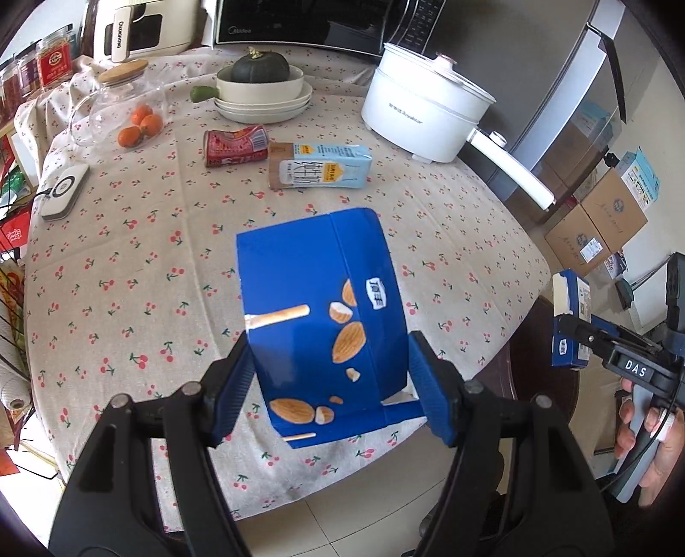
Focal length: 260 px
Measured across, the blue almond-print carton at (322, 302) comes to 6.6 cm.
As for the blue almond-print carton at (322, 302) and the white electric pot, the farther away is the white electric pot.
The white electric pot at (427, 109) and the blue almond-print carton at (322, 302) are 39.8 cm apart.
